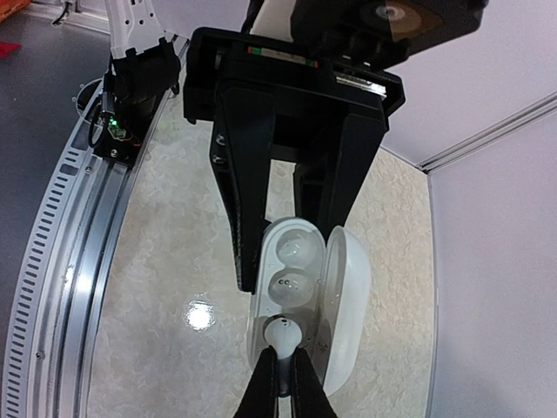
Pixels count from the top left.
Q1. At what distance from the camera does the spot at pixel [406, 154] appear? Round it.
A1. I'd say 81cm.

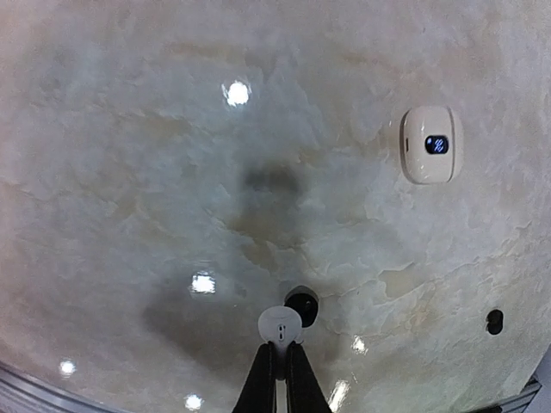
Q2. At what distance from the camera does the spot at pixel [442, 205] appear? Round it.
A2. I'd say 20cm.

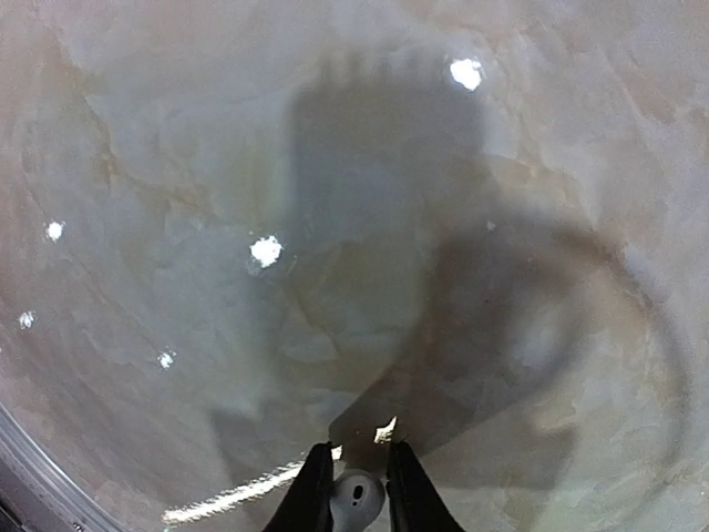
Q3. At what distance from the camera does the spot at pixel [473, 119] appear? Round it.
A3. I'd say 6cm.

